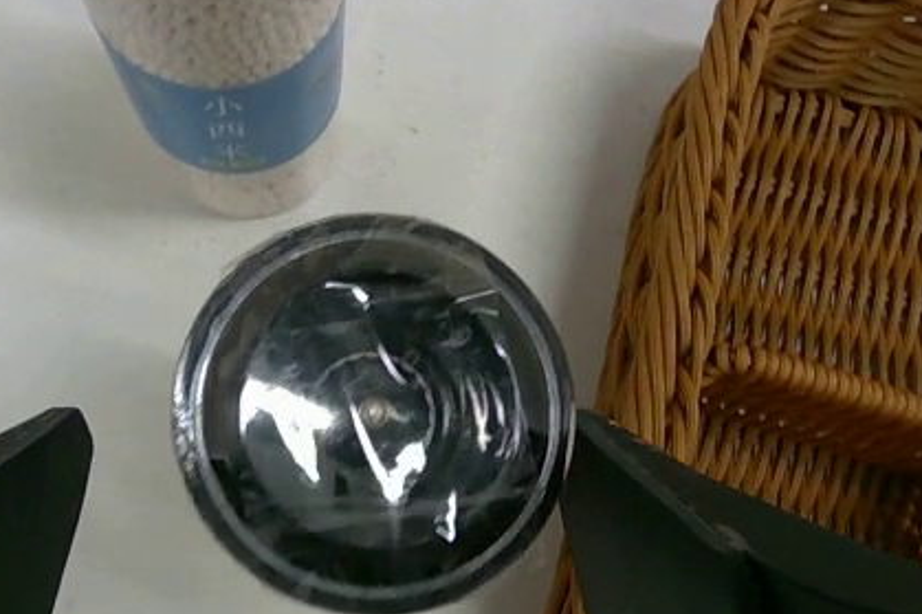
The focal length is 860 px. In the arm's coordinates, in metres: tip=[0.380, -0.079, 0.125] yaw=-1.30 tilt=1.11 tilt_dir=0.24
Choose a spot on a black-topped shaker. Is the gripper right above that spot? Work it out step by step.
Black-topped shaker: at (372, 410)
Going straight down, the gripper lands at: (317, 429)
Gap right in the picture ≈ 0.009 m
Gap up in the picture ≈ 0.001 m
Picture right, in the arm's axes = (cos(yaw), sin(yaw)) = (cos(-1.30), sin(-1.30)) = (0.267, -0.964)
Picture up, in the arm's axes = (-sin(yaw), cos(yaw)) = (0.964, 0.267)
Move = gap right × picture right + gap up × picture up = 0.009 × (0.267, -0.964) + 0.001 × (0.964, 0.267) = (0.003, -0.008) m
Target = tip + move = (0.380, -0.079) + (0.003, -0.008) = (0.383, -0.087) m
Length of the move = √(0.003² + (-0.008)²) = 0.009 m
Lined up (within 0.02 m)? 0.009 < 0.02, so yes
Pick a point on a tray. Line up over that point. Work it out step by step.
Tray: at (846, 344)
Going straight down, the gripper lands at: (317, 429)
Gap right in the picture ≈ 0.166 m
Gap up in the picture ≈ 0.038 m
Picture right, in the arm's axes = (cos(yaw), sin(yaw)) = (cos(-1.30), sin(-1.30)) = (0.267, -0.964)
Picture up, in the arm's axes = (-sin(yaw), cos(yaw)) = (0.964, 0.267)
Move = gap right × picture right + gap up × picture up = 0.166 × (0.267, -0.964) + 0.038 × (0.964, 0.267) = (0.081, -0.150) m
Target = tip + move = (0.380, -0.079) + (0.081, -0.150) = (0.461, -0.229) m
Length of the move = √(0.081² + (-0.150)²) = 0.170 m
Already lined up (within 0.02 m)? 0.170 ≥ 0.02, so no
